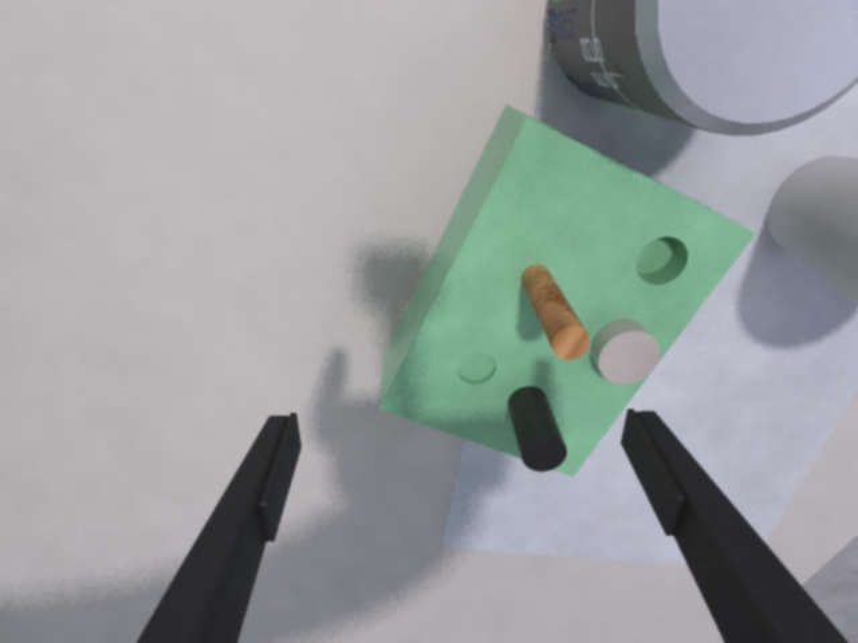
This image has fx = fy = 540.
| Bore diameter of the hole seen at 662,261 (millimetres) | 22 |
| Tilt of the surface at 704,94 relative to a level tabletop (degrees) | 0 |
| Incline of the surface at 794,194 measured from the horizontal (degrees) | 84 |
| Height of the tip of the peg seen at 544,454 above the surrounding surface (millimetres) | 38 |
